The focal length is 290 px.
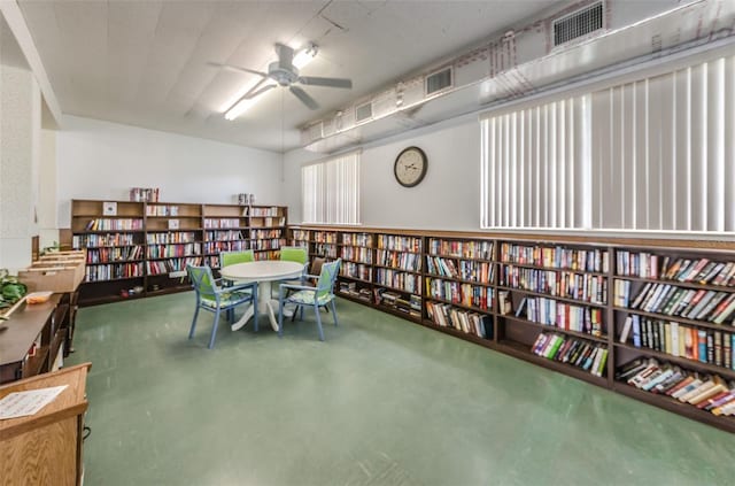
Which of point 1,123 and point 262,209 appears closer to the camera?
point 1,123

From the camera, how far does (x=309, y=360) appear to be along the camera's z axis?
2812mm

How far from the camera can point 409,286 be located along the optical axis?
399 centimetres

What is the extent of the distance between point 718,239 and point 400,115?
302 centimetres

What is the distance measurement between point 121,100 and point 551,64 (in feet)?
17.0

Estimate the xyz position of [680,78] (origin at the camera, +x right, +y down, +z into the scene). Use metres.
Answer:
(2.40, -1.26, 2.23)

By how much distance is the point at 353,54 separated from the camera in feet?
9.29

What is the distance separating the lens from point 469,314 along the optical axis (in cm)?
333

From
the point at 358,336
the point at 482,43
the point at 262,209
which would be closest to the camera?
the point at 482,43

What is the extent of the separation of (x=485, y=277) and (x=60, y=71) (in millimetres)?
5233

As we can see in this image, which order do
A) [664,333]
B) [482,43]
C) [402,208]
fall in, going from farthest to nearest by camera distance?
[402,208] > [482,43] > [664,333]

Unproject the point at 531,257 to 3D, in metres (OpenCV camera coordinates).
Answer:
(1.64, 0.15, 2.91)

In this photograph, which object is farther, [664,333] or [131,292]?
[131,292]

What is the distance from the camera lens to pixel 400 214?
444cm

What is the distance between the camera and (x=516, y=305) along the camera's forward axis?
10.3 feet

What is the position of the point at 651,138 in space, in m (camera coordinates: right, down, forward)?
(2.31, -0.85, 2.37)

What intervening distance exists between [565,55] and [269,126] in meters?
4.22

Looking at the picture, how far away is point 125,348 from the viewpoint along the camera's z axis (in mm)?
3002

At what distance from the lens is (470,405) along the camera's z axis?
216cm

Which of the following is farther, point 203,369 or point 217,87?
point 217,87

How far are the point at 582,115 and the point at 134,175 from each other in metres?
6.52

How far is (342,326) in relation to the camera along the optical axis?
12.0ft

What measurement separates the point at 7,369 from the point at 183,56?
294 cm
